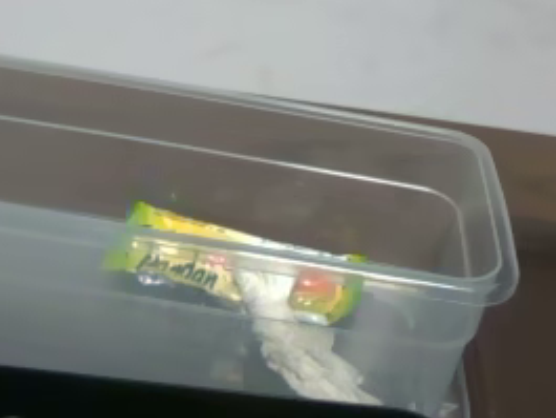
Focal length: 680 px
the spot at pixel [271, 162] observed depth (millimeters): 367
further back: the spot at pixel [246, 297] or the spot at pixel [145, 5]: spot at pixel [145, 5]
distance between the spot at pixel [405, 276] and the spot at pixel [271, 162] (millimeters): 151
camera range to the spot at pixel [24, 173] (millimeters): 404
depth of the spot at pixel [424, 395] (millimeters): 271
nearer of the spot at pixel [405, 276] and the spot at pixel [529, 351]: spot at pixel [405, 276]
range the spot at pixel [145, 5] to the spot at pixel [529, 351] (millimeters): 420
